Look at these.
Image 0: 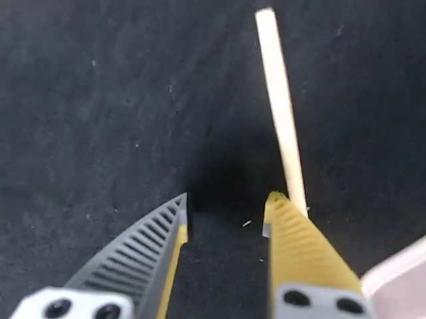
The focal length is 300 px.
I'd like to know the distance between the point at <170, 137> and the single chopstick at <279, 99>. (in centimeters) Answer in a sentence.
The vector from the point at <170, 137> to the single chopstick at <279, 99> has a length of 3.8 cm.
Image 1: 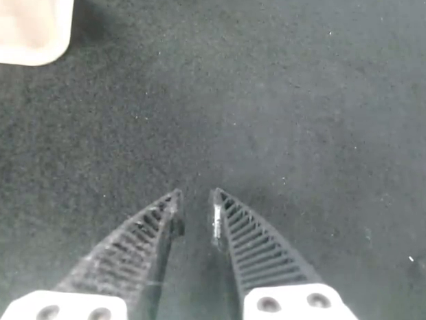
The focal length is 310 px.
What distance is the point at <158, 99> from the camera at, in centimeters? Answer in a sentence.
Along the camera's viewing axis, the point at <158, 99> is 17.2 cm out.
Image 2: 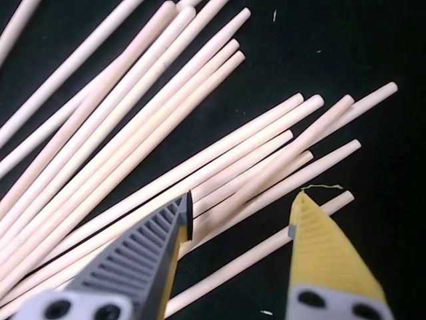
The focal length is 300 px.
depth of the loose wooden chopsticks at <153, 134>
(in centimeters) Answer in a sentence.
In camera coordinates, the loose wooden chopsticks at <153, 134> have a depth of 13.8 cm.
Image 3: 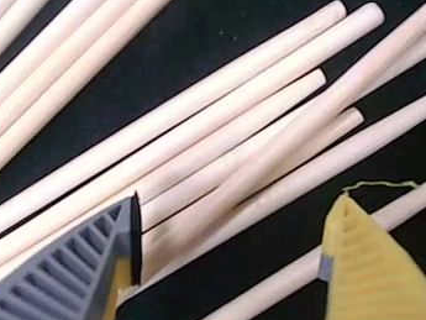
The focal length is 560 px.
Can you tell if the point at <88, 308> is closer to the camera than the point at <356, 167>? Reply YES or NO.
YES
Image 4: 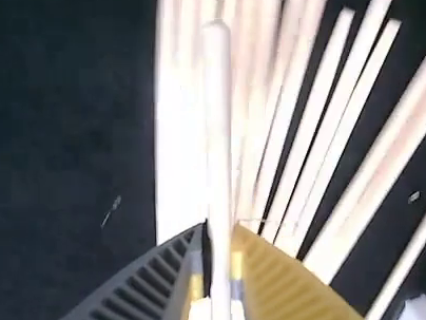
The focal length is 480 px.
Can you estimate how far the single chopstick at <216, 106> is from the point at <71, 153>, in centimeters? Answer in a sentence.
The distance from the point at <71, 153> to the single chopstick at <216, 106> is 6.1 cm.
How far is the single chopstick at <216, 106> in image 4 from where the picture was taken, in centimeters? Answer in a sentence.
The camera sees the single chopstick at <216, 106> in image 4 at a depth of 11.3 cm.
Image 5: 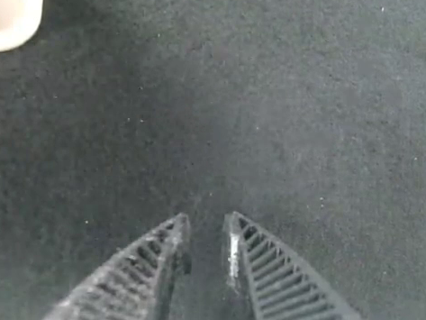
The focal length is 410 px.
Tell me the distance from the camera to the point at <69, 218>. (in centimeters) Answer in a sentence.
The z-distance from the camera to the point at <69, 218> is 15.4 cm.
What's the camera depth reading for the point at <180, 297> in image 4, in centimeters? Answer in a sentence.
Seen from the camera, the point at <180, 297> in image 4 lies at a depth of 10.5 cm.
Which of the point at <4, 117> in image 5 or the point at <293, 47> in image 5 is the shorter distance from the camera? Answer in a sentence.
Of the point at <4, 117> in image 5 and the point at <293, 47> in image 5, the camera is closer to the point at <4, 117> in image 5.
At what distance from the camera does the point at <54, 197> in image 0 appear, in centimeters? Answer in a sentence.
Measured from the camera, the point at <54, 197> in image 0 is 12.0 cm away.
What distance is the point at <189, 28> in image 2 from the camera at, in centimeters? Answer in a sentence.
The estimated depth of the point at <189, 28> in image 2 from the camera is 13.5 cm.
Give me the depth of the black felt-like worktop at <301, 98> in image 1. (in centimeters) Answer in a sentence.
Relative to the camera, the black felt-like worktop at <301, 98> in image 1 sits at a depth of 19.3 cm.
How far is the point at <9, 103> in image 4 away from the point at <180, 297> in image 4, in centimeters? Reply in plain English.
Straight-line distance, the point at <9, 103> in image 4 to the point at <180, 297> in image 4: 7.7 cm.
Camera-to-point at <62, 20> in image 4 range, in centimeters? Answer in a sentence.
The camera is separated from the point at <62, 20> in image 4 by 13.1 cm.
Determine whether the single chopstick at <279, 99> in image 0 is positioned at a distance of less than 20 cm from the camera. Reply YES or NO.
YES
